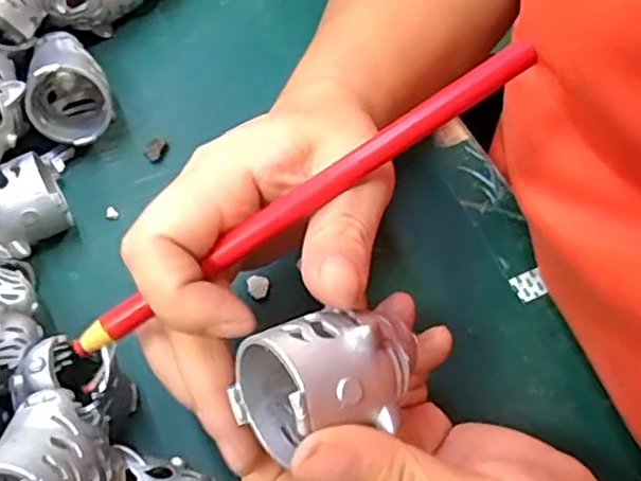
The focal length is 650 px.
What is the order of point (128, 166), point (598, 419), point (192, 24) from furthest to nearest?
point (192, 24) > point (128, 166) > point (598, 419)

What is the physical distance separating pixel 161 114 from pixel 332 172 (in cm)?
17.5

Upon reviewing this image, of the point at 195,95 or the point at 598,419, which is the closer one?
the point at 598,419

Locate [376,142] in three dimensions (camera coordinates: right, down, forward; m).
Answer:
(0.017, -0.030, 0.199)

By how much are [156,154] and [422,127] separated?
174 millimetres

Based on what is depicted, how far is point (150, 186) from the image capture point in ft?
1.070

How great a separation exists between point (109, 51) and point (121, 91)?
0.032 meters

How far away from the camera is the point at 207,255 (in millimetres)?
196

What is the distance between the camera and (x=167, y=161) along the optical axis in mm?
331

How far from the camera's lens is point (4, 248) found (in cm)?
28.8

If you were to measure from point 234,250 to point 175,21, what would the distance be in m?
0.222

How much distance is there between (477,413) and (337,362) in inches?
4.97

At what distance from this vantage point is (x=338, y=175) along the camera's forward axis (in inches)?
7.79

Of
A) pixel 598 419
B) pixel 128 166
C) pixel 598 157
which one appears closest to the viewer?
pixel 598 157

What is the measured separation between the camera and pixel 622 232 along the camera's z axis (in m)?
0.225

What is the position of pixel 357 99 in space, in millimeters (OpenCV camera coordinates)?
(14, -54, 247)

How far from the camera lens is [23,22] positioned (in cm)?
30.6

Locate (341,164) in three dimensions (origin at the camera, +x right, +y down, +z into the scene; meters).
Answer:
(0.006, -0.023, 0.198)

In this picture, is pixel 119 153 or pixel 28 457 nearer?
pixel 28 457

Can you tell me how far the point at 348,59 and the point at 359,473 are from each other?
0.167 metres

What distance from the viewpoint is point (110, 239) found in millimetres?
314

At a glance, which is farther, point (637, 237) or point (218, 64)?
point (218, 64)

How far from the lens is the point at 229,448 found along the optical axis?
0.193m
